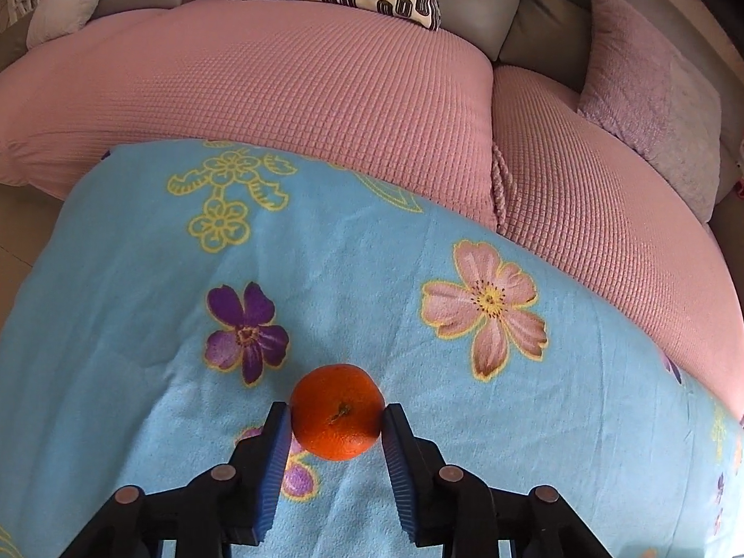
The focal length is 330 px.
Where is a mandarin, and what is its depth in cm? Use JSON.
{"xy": [337, 405], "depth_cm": 12.2}
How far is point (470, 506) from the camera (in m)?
0.06
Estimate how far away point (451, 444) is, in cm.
15.0
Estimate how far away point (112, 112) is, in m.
0.25
